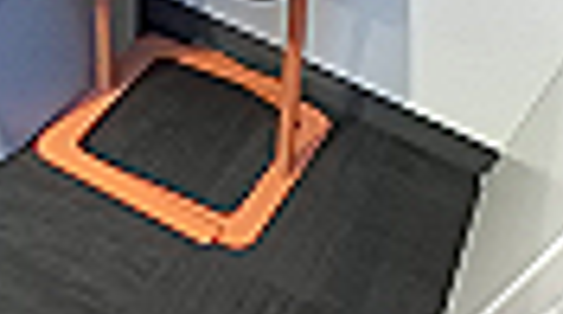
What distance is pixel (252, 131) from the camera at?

The camera is 4.5 feet from pixel (252, 131).

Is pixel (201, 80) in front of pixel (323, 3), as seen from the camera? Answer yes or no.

no

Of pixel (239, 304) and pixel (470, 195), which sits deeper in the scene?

The farther one is pixel (470, 195).

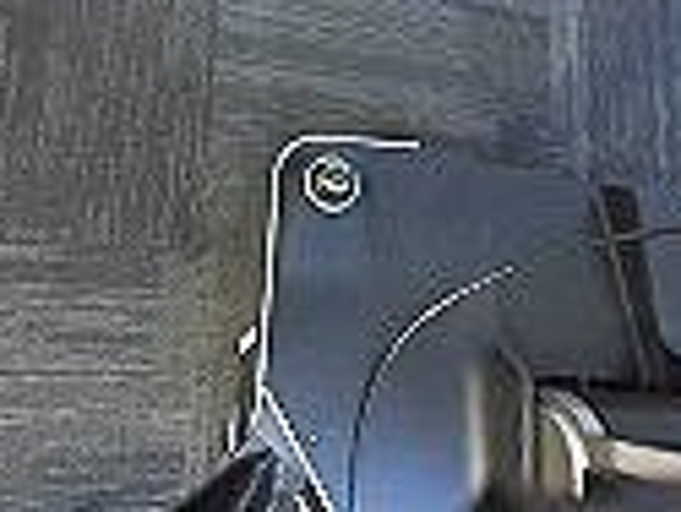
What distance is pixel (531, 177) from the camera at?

The camera is 2.0 feet from pixel (531, 177).

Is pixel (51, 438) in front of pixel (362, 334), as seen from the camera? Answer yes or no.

no

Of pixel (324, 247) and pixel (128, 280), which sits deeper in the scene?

The farther one is pixel (128, 280).

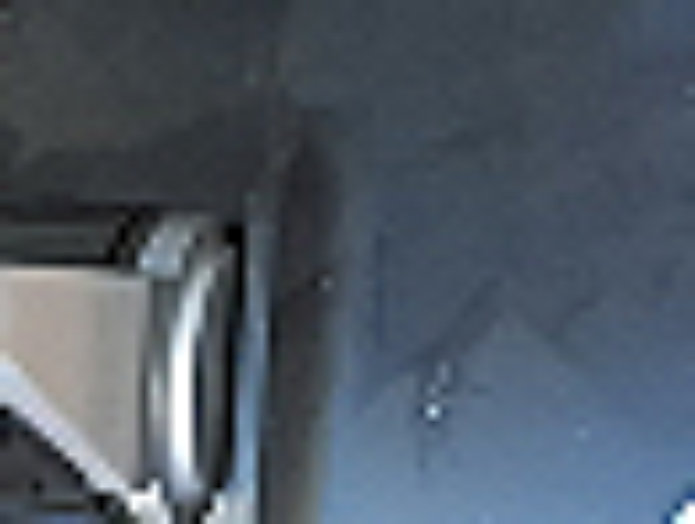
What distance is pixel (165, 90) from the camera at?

The camera is 1.5 feet from pixel (165, 90).

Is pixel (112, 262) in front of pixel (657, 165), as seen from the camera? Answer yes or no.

yes

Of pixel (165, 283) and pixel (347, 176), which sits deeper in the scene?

The farther one is pixel (347, 176).

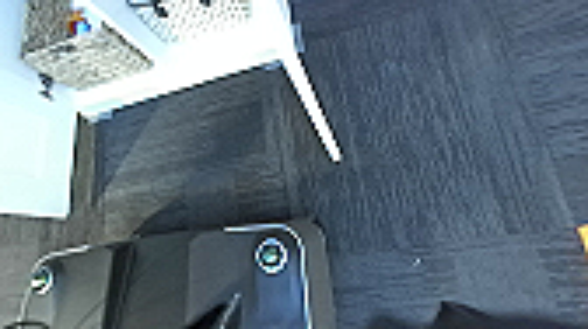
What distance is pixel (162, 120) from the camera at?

The camera is 3.5 feet from pixel (162, 120).

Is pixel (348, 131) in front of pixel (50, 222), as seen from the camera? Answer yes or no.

yes

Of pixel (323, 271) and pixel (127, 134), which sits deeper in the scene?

The farther one is pixel (127, 134).

